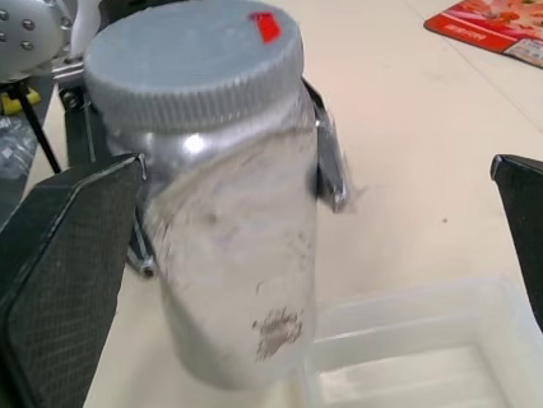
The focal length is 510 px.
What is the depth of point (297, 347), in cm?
16.0
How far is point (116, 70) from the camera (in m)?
0.108
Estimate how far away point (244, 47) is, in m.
0.111
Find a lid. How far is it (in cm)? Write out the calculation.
Location: (196, 64)
Edge pixels: (87, 83), (301, 48)
Size in the image = √((301 - 87)² + (83 - 48)²) = 217 px
Physical size ≈ 4.7 cm
Depth = focal length × physical size / size in the image = 510 × 4.7 / 217 = 11.0 cm
